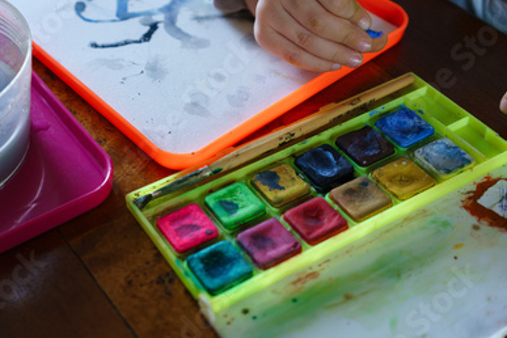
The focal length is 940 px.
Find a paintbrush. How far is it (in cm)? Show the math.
Pixel: (278, 139)
Edge pixels: (134, 202), (412, 76)
Apparent size = sqrt((412 - 134)^2 + (202 - 76)^2) = 305 px
Real size: about 16.5 cm
Distance from the camera = focal length * real size / apparent size = 940 * 16.5 / 305 = 50.9 cm
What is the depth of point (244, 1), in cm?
60.1
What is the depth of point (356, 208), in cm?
47.3
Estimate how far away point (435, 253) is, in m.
0.461
